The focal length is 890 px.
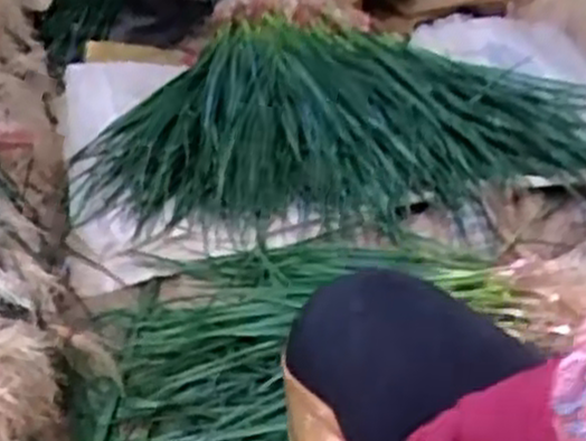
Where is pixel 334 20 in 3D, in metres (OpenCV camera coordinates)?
(0.079, -0.380, 1.726)

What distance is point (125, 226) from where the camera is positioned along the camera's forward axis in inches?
50.62

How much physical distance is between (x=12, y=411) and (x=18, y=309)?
0.476 ft

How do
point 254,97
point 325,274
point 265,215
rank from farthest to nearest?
point 254,97 → point 265,215 → point 325,274

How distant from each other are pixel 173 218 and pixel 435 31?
786 millimetres

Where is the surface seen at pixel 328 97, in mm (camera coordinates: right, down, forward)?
(54, -188, 1386)

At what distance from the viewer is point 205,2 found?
1.970m

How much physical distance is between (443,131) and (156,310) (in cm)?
53.7

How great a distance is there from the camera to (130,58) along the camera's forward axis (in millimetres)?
1686

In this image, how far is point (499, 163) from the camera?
1.342 metres

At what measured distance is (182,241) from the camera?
1268 millimetres

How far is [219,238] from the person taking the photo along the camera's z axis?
4.109 ft

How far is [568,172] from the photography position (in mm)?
1378

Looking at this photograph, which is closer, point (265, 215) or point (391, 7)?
point (265, 215)

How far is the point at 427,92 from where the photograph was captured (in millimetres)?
1471

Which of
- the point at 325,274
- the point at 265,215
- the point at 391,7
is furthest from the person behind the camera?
the point at 391,7

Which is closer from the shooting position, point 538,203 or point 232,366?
point 232,366

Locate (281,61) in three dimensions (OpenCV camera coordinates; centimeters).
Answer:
(-2.0, -26.3, 148.9)

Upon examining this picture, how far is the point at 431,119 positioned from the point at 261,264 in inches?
15.05

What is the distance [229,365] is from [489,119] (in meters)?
0.689

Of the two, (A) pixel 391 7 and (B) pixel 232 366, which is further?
(A) pixel 391 7

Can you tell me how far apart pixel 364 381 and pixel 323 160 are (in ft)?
2.655

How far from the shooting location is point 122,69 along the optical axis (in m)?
1.675
